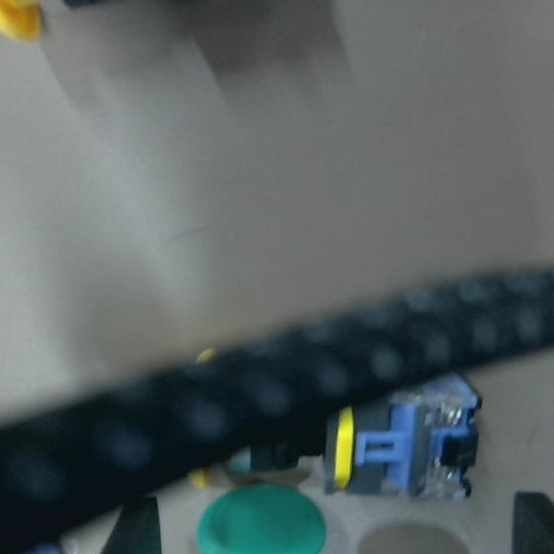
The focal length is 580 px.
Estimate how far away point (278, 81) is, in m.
0.168
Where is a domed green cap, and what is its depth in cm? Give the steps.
Position in the image: (262, 530)
Opposite edges: (199, 532), (325, 532)
Size in the image = 325 - 199 = 126 px
Actual size ~ 4.1 cm
Depth = focal length * actual size / size in the image = 580 * 4.1 / 126 = 18.9 cm
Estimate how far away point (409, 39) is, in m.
0.166
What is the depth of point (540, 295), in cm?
18.3
